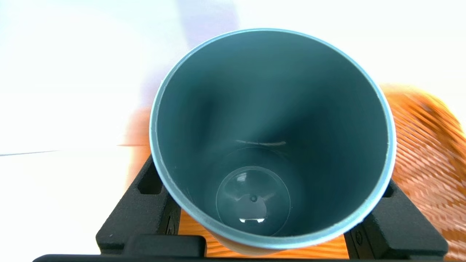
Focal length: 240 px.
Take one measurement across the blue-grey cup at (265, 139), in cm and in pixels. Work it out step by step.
Actual size ≈ 7.2 cm
Edge pixels: (150, 139), (394, 139)
Size in pixels = 394 - 150 = 244 px
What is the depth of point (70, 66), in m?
0.373
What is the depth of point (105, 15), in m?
0.413
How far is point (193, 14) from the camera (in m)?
0.408
